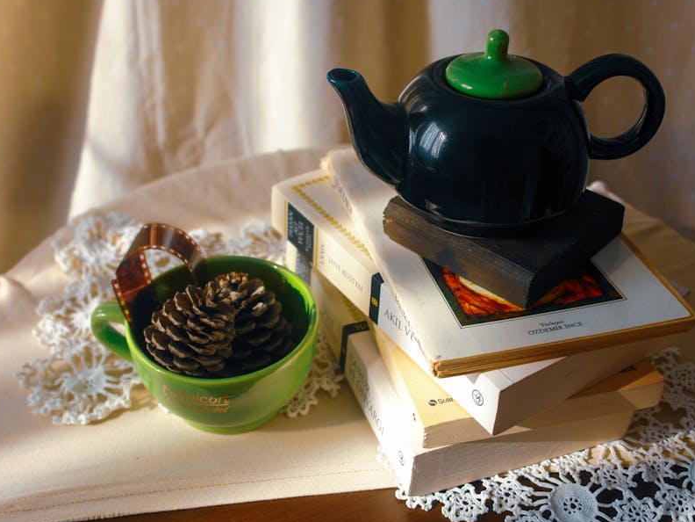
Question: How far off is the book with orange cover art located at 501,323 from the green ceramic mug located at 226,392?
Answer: 0.179m or so.

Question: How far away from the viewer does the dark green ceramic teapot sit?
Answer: Around 0.722m.

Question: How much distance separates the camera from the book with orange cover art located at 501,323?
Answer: Roughly 0.747m.

